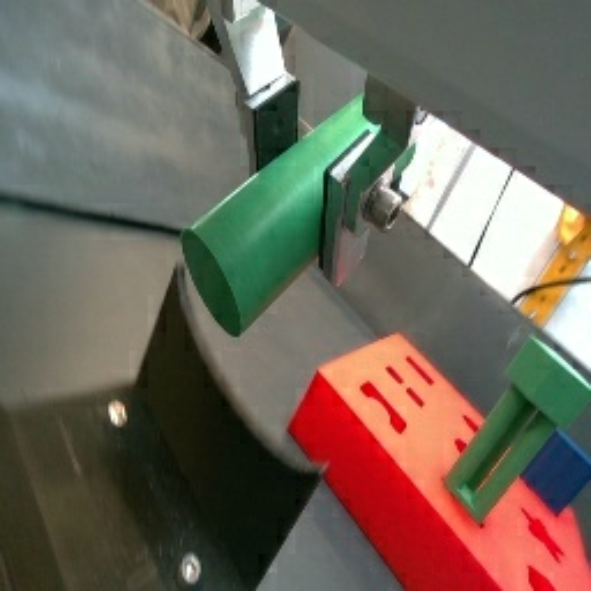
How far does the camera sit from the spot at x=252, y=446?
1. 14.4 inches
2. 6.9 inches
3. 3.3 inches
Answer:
2
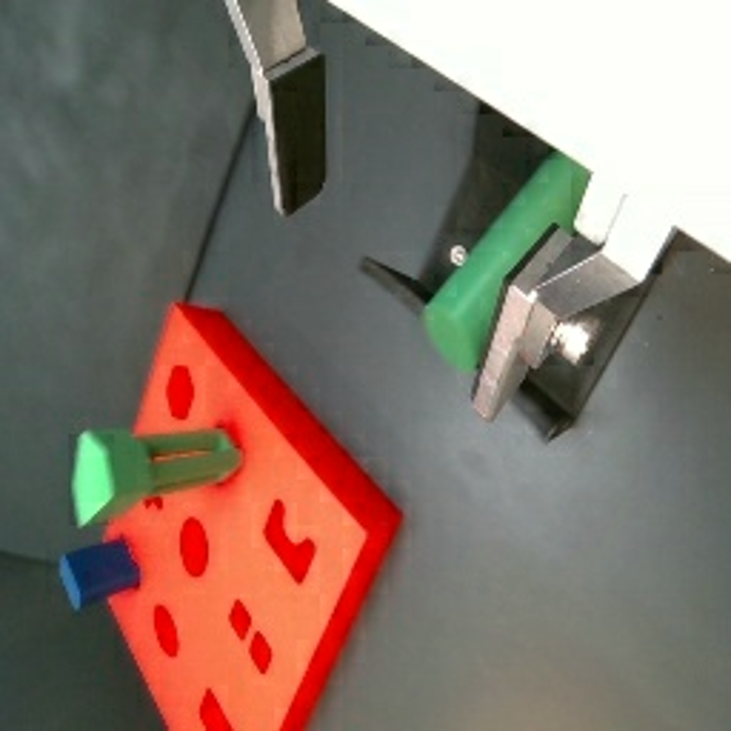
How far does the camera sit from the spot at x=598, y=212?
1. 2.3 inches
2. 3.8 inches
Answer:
2
